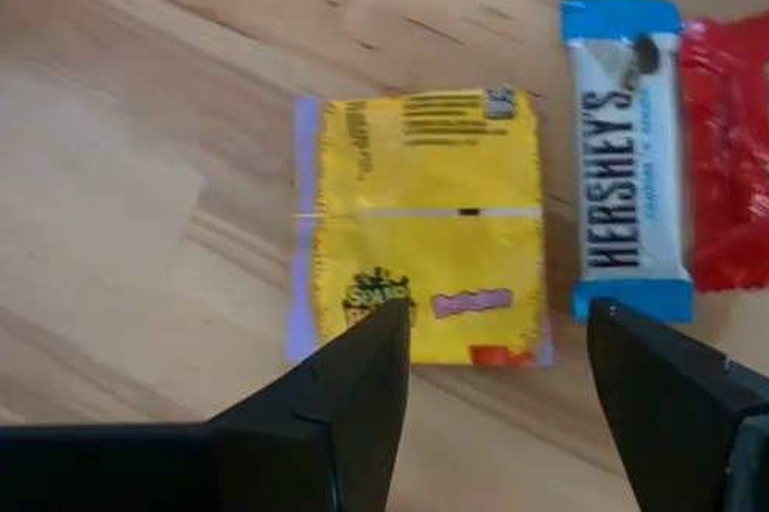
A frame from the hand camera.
If you cut out the blue-and-white bar and the yellow packet at (425, 248) and pasted them in a row keeping their left-to-right order, which would be leftmost, the yellow packet at (425, 248) or the blue-and-white bar?
[1] the blue-and-white bar
[2] the yellow packet
-> [2]
Along the image's horizontal, which way should someone push the blue-and-white bar to move it toward the yellow packet at (425, 248), right or left?
[1] right
[2] left
-> [2]
If a gradient fades the image to black at its top edge, which of the blue-and-white bar or the yellow packet at (425, 248) would be dimmed more?
[1] the blue-and-white bar
[2] the yellow packet
-> [1]
With y measured upward from the image's bottom edge, which of the blue-and-white bar or the yellow packet at (425, 248) comes first when sorting by y ascending?
[1] the yellow packet
[2] the blue-and-white bar
-> [1]
